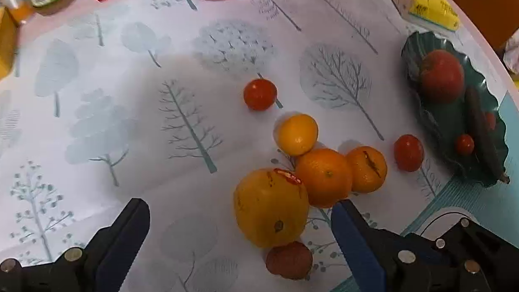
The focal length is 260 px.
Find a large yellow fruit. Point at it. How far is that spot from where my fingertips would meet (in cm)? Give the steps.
Where the fingertips would meet: pixel (236, 201), depth ≈ 13.1 cm
Large yellow fruit: pixel (270, 208), depth ≈ 14.6 cm
Ahead = object depth − fingertip depth = 14.6 − 13.1 = 1.5 cm
Right of the fingertips ≈ 2.0 cm
Down from the fingertips ≈ 0.9 cm
Distance = √(ahead² + right² + down²) = √(1.5² + 2.0² + 0.9²) = 2.7 cm
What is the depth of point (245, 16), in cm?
28.2
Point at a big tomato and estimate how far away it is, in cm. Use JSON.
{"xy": [442, 76], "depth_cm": 22.2}
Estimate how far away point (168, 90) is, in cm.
22.9
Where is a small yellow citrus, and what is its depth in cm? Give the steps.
Location: (295, 135)
Opposite edges: (276, 144), (317, 124)
Apparent size = √((317 − 276)² + (144 − 124)²) = 46 px
Physical size ≈ 3.7 cm
Depth = focal length × physical size / apparent size = 260 × 3.7 / 46 = 20.9 cm
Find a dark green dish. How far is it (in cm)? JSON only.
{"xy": [413, 51], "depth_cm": 26.7}
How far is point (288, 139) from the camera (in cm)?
19.6
